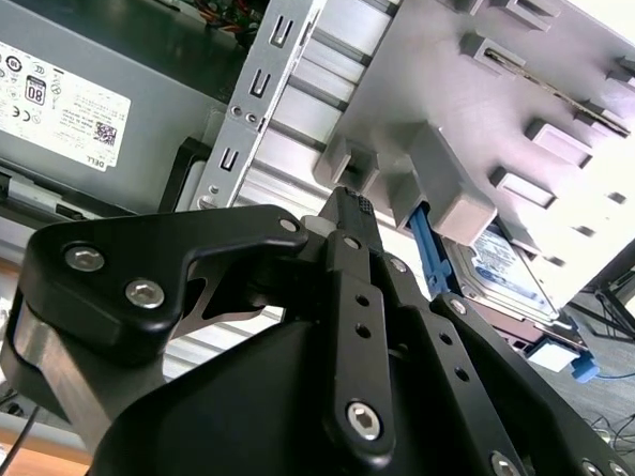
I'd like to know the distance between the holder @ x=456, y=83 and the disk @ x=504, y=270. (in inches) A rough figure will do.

6 inches.

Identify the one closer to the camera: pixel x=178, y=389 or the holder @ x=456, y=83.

Pixel x=178, y=389.

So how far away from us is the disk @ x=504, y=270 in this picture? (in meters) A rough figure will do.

0.31 meters.

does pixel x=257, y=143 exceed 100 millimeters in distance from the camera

Yes.

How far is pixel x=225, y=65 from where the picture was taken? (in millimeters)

249 millimeters.

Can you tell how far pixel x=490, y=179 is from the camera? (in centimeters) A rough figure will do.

37 centimeters.

